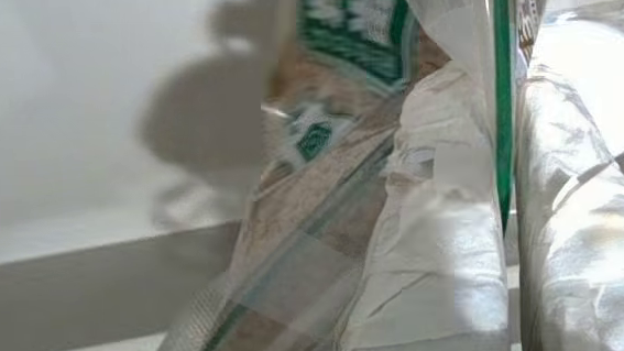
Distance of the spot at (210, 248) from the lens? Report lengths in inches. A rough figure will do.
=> Somewhere near 21 inches.
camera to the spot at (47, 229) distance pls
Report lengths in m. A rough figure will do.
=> Estimated at 0.58 metres.
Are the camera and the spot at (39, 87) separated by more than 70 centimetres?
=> nope
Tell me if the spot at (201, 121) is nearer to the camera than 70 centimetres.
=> yep
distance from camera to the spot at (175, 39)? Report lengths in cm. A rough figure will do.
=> Depth: 53 centimetres.
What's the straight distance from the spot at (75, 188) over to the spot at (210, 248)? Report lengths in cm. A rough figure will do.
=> 11 centimetres
